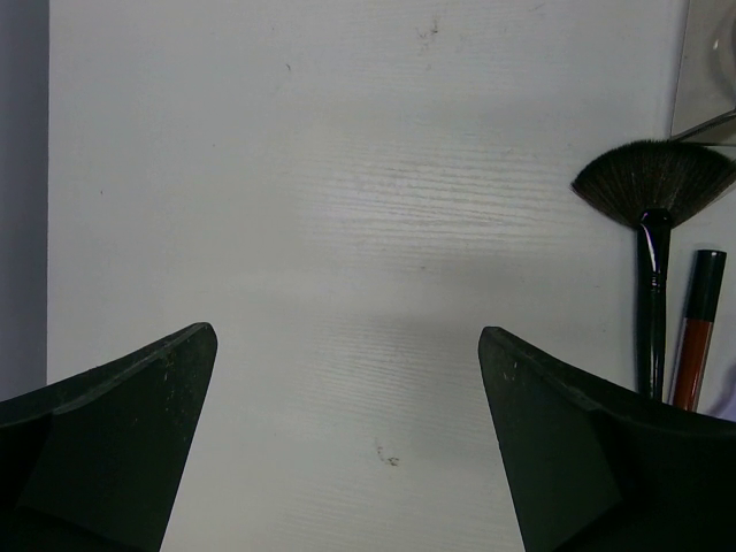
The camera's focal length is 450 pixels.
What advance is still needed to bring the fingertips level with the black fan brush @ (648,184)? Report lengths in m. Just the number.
0.116

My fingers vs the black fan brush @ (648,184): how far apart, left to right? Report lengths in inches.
6.4 to the right

